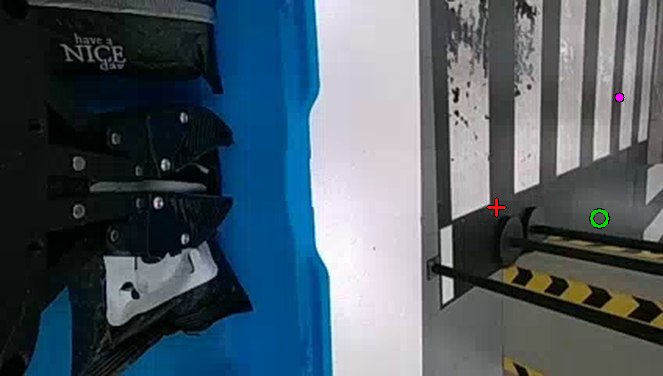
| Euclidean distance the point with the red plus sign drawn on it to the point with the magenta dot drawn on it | 2.4 m |
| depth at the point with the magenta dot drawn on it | 3.2 m |
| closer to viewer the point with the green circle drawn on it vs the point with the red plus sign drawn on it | the point with the red plus sign drawn on it |
